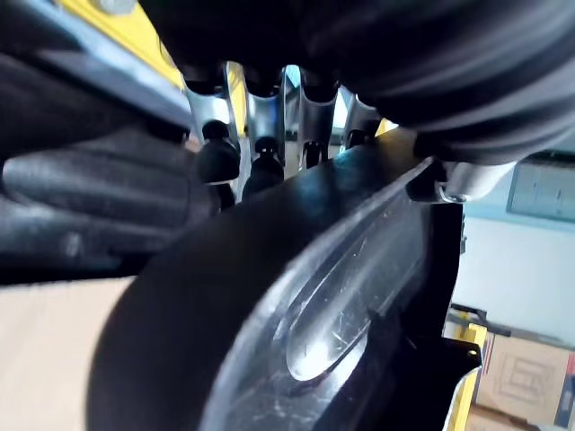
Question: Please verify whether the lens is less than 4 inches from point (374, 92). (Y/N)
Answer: Y.

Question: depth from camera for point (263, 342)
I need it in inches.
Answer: 5.6

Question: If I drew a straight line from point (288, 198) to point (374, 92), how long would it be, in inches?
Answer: 1.2

